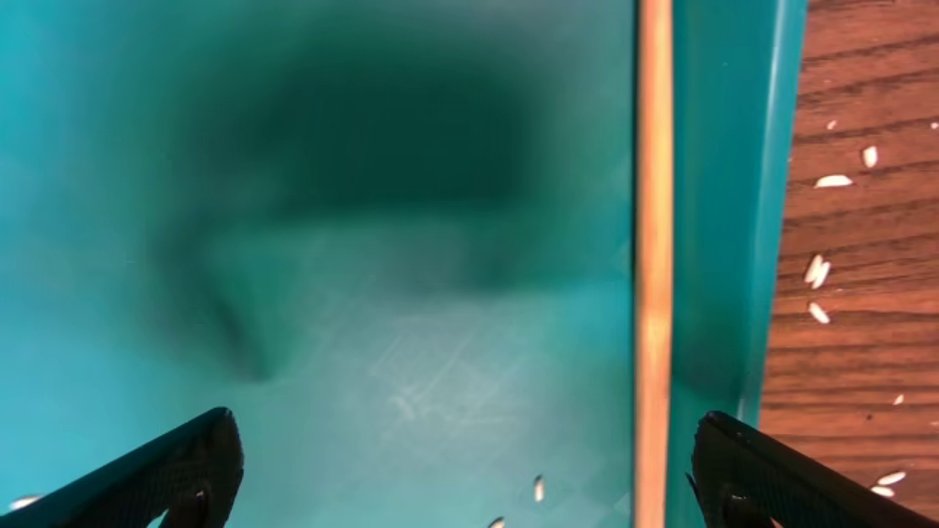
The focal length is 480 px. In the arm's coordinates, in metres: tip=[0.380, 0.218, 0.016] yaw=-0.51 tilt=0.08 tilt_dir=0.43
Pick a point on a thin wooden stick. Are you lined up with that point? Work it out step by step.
Thin wooden stick: at (655, 251)
Going straight down, the gripper lands at: (461, 382)
Offset right in the image ≈ 0.040 m
Offset up in the image ≈ 0.034 m
Image right, in the arm's axes = (cos(yaw), sin(yaw)) = (cos(-0.51), sin(-0.51)) = (0.873, -0.488)
Image up, in the arm's axes = (-sin(yaw), cos(yaw)) = (0.488, 0.873)
Move = offset right * image right + offset up * image up = 0.040 * (0.873, -0.488) + 0.034 * (0.488, 0.873) = (0.052, 0.010) m
Target = tip + move = (0.380, 0.218) + (0.052, 0.010) = (0.432, 0.228) m
Length of the move = sqrt(0.052^2 + 0.010^2) = 0.053 m
Lined up (within 0.02 m)? 0.053 >= 0.02, so no
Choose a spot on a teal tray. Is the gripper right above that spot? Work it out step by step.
Teal tray: at (411, 294)
Going straight down, the gripper lands at: (461, 382)
Offset right in the image ≈ -0.011 m
Offset up in the image ≈ 0.022 m
Image right, in the arm's axes = (cos(yaw), sin(yaw)) = (cos(-0.51), sin(-0.51)) = (0.873, -0.488)
Image up, in the arm's axes = (-sin(yaw), cos(yaw)) = (0.488, 0.873)
Move = offset right * image right + offset up * image up = -0.011 * (0.873, -0.488) + 0.022 * (0.488, 0.873) = (0.001, 0.025) m
Target = tip + move = (0.380, 0.218) + (0.001, 0.025) = (0.381, 0.243) m
Length of the move = sqrt(0.001^2 + 0.025^2) = 0.025 m
Lined up (within 0.02 m)? 0.025 >= 0.02, so no
